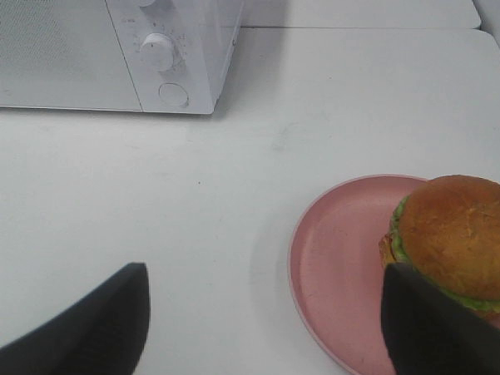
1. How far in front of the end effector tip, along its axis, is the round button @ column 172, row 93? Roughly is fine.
~414 mm
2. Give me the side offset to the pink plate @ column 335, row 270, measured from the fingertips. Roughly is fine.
69 mm right
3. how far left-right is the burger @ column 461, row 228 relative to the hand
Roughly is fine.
136 mm right
